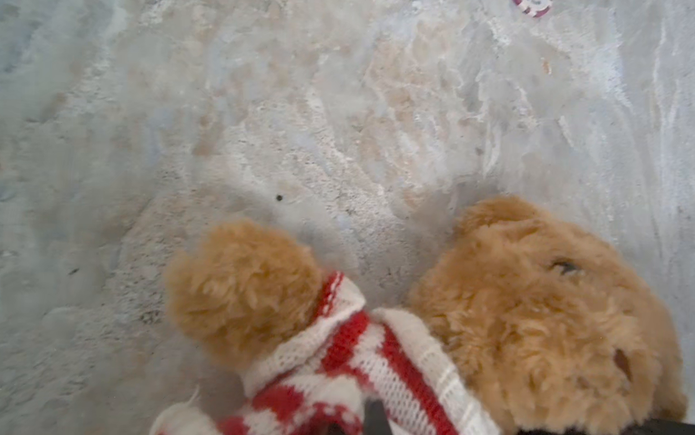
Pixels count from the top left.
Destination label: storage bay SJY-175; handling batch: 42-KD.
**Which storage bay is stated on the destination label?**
SJY-175

**How far is the spot at pixel <247, 52> beyond the point at <158, 325> as seen from the camera? (Unit: mm)**
23 mm.

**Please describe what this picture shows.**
The picture shows a light brown plush teddy bear wearing a red and white knitted garment, lying on a mottled grey surface, with a small part of a red and white object visible at the top edge.

**What is the distance between the spot at pixel <247, 52> and the teddy bear at pixel <534, 323>, measured point to point? (Unit: mm)**
153 mm.

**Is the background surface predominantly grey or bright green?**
Predominantly grey

